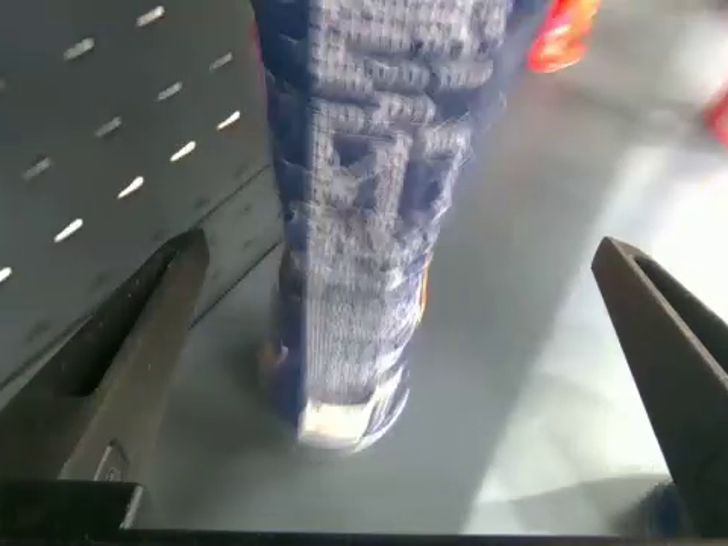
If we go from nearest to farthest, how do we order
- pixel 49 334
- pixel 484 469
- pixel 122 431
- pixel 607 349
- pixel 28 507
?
pixel 28 507
pixel 122 431
pixel 49 334
pixel 484 469
pixel 607 349

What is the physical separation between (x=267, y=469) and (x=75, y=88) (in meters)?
0.15

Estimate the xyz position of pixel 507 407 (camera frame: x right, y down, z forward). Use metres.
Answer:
(0.068, 0.064, 0.235)

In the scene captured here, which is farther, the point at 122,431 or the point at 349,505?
the point at 349,505

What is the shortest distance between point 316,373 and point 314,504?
0.224 feet

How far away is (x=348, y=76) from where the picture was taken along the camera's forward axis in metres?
0.10

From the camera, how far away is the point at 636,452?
0.23 meters

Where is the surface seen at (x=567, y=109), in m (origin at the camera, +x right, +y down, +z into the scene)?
(0.175, -0.139, 0.424)

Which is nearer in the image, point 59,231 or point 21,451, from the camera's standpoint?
point 21,451

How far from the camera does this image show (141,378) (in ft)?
0.30

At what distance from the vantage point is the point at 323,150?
0.353 feet

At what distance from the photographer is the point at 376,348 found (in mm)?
156

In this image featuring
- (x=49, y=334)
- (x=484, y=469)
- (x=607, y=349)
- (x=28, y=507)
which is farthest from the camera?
(x=607, y=349)

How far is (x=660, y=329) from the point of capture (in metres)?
0.10

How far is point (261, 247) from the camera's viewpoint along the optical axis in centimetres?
26.4

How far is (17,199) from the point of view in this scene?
13.4 centimetres

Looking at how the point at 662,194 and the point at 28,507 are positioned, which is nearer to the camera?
the point at 28,507

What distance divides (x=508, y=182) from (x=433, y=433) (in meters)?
0.20

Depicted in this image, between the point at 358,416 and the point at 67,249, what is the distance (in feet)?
0.37

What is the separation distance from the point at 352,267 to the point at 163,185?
9.2 centimetres

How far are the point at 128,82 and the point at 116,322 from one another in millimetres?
89

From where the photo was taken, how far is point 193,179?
193mm

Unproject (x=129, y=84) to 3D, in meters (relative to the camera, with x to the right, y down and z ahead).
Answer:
(-0.070, -0.057, 0.148)
